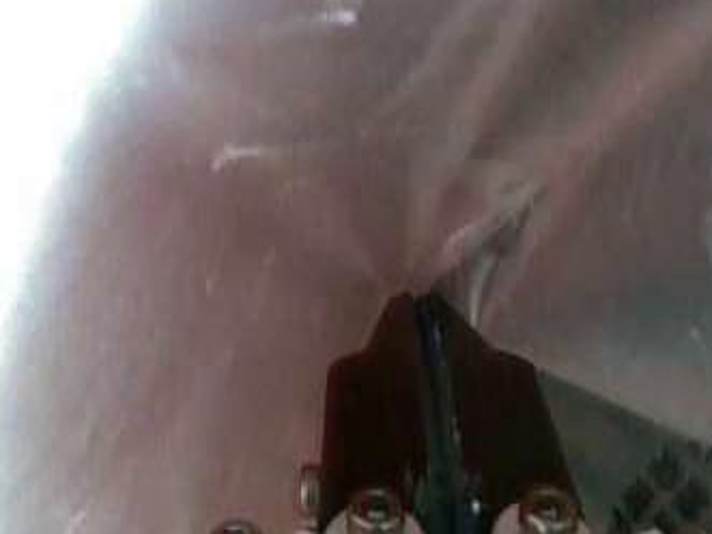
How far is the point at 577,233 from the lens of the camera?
0.14 meters

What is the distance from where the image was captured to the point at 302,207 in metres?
0.15

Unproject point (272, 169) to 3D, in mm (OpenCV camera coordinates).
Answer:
(-17, -15, 143)

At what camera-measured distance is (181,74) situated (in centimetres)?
13.5

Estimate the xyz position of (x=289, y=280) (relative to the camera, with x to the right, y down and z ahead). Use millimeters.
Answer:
(-14, 2, 149)

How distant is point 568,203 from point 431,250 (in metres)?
0.03

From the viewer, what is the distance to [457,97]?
137mm

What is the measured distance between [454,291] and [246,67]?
0.177 ft

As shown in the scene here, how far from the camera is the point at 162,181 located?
0.14m

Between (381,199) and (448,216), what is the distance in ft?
0.05

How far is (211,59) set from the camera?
136 millimetres

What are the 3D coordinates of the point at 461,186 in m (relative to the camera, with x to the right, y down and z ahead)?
(0.022, -0.012, 0.144)

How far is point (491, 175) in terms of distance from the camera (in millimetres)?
144

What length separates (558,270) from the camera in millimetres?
143

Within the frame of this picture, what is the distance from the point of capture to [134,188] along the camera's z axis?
0.462ft
